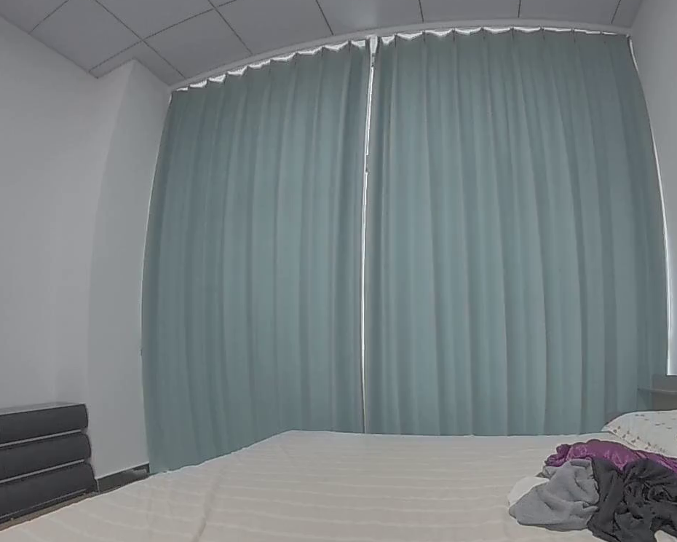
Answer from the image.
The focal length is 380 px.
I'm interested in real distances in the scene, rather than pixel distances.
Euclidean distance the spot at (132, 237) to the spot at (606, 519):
9.9 feet
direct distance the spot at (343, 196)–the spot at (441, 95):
2.8 feet
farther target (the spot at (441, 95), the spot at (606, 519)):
the spot at (441, 95)
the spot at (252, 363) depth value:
7.4 feet
